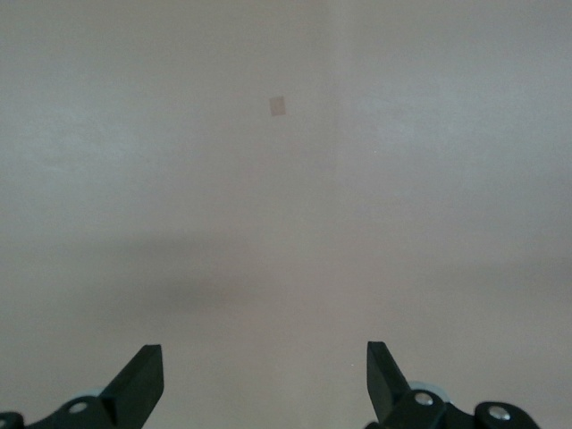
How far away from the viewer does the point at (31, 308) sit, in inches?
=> around 24 inches
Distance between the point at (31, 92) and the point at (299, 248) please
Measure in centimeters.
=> around 51 centimeters
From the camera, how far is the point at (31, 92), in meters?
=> around 0.56 meters
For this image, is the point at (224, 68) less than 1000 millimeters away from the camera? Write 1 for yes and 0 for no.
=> 1
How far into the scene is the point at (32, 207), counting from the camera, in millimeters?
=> around 592 millimeters
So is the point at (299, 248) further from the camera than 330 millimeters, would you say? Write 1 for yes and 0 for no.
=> 1
